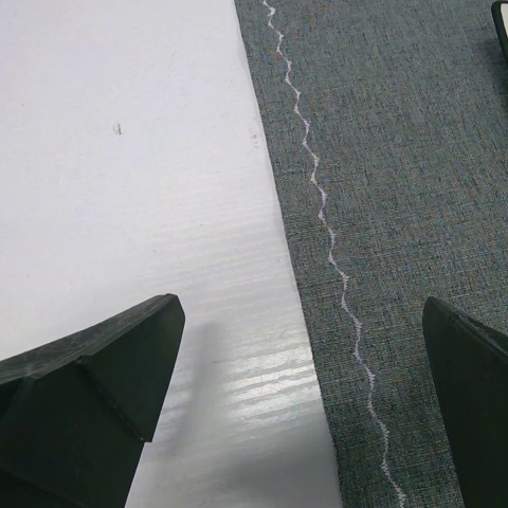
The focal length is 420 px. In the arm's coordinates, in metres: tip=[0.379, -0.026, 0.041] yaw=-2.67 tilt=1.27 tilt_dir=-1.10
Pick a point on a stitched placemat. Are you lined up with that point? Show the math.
Stitched placemat: at (418, 187)
Going straight down, the gripper lands at: (302, 323)
Offset right in the image ≈ 0.056 m
Offset up in the image ≈ 0.068 m
Image right, in the arm's axes = (cos(yaw), sin(yaw)) = (cos(-2.67), sin(-2.67)) = (-0.891, -0.454)
Image up, in the arm's axes = (-sin(yaw), cos(yaw)) = (0.454, -0.891)
Move = offset right * image right + offset up * image up = 0.056 * (-0.891, -0.454) + 0.068 * (0.454, -0.891) = (-0.019, -0.086) m
Goal = tip + move = (0.379, -0.026) + (-0.019, -0.086) = (0.360, -0.112) m
Length of the move = sqrt((-0.019)^2 + (-0.086)^2) = 0.088 m
Lined up (within 0.02 m)? 0.088 >= 0.02, so no
